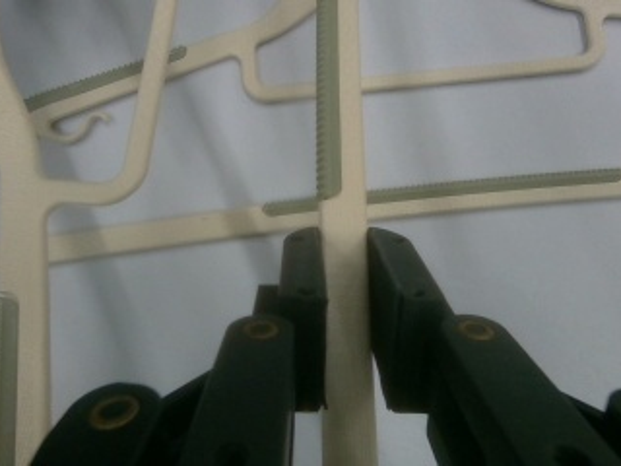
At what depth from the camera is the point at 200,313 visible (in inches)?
6.97

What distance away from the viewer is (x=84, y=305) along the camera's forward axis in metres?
0.177

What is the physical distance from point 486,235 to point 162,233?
137 mm

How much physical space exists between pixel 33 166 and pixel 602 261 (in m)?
0.205

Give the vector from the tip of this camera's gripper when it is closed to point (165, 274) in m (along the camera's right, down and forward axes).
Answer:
(-0.068, 0.011, 0.066)

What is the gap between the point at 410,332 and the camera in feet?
0.238

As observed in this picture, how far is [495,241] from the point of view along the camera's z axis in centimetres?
17.9

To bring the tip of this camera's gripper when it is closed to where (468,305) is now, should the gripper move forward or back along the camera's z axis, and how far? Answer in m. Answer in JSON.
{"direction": "forward", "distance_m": 0.065}

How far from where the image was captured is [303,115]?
0.182 m

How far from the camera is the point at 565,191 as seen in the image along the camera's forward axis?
0.179m

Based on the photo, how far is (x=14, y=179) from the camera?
0.299 ft

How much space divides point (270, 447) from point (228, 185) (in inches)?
5.66

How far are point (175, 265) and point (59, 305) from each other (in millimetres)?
53

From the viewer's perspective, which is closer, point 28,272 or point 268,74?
point 28,272

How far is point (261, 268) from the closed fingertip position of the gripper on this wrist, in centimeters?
7.2

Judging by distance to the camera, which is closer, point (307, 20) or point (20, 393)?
point (20, 393)

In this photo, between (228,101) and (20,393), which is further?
(228,101)

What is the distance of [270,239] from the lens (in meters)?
0.179

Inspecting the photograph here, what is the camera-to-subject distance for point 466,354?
63mm

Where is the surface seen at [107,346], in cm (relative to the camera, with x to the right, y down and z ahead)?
(-8.6, 4.8, 17.6)

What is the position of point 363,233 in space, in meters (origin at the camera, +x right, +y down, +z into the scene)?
(0.011, 0.000, 0.091)

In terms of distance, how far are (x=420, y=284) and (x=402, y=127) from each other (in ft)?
0.397

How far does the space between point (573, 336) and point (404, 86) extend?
12.7cm

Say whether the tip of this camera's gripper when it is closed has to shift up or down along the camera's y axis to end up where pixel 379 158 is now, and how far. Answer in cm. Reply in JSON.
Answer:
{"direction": "up", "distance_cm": 3.9}

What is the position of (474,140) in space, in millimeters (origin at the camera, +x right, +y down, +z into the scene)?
(70, -40, 182)
